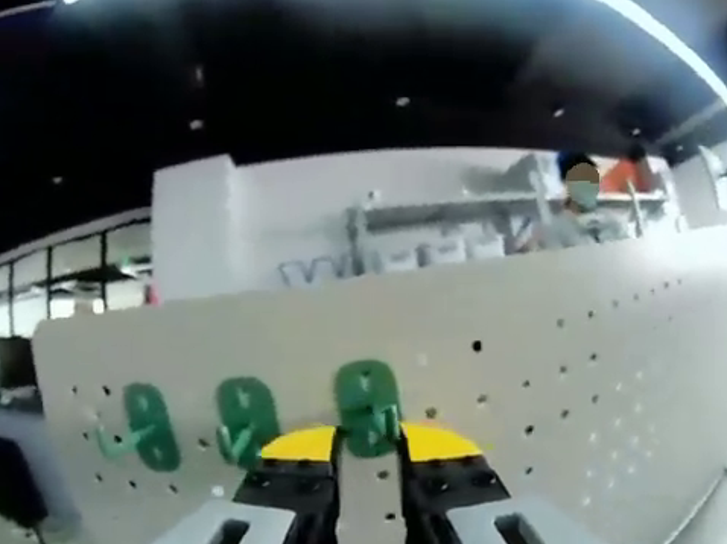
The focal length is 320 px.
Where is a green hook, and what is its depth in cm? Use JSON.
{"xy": [368, 404], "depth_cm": 12.9}
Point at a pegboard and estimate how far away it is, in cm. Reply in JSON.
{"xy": [587, 389], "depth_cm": 14.3}
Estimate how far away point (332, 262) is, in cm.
256.7
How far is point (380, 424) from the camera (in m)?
0.13
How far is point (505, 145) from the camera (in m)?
2.79
